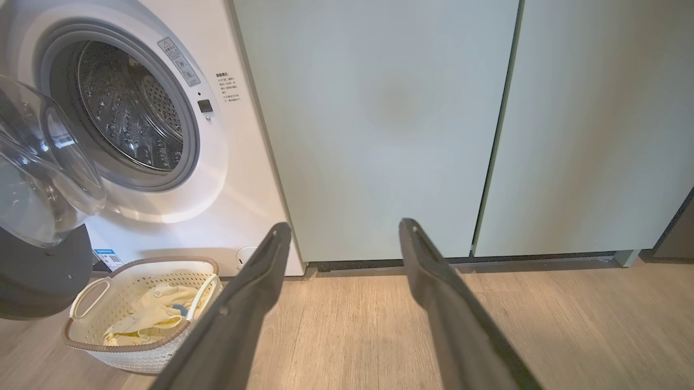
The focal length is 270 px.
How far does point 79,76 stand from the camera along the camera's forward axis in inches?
20.37

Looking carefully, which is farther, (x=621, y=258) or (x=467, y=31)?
(x=621, y=258)

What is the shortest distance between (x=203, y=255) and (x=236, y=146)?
0.358m

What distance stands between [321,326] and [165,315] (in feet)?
1.098

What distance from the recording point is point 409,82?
0.437m

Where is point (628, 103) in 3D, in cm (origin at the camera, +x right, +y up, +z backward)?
(47.6, 15.3, -42.7)

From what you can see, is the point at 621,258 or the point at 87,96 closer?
the point at 87,96

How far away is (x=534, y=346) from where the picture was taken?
53.0 cm

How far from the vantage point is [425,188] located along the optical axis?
1.792 ft

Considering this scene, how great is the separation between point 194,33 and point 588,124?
2.218 ft

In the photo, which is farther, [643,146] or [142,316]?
[142,316]

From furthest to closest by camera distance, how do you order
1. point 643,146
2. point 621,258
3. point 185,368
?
point 621,258
point 643,146
point 185,368

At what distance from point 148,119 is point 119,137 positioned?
0.099 m

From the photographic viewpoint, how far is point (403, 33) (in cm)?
39.9

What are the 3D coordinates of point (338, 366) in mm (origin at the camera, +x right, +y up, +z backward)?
(-17, -357, -545)

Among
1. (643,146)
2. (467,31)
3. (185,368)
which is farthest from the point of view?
(643,146)

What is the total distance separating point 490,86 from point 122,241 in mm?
929

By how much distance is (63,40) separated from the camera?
435 mm

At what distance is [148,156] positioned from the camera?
599mm

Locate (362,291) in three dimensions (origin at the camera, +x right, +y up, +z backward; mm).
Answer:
(42, -255, -698)

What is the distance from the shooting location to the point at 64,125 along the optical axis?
0.458 metres

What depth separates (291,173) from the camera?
0.546m

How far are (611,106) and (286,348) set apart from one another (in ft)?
2.558
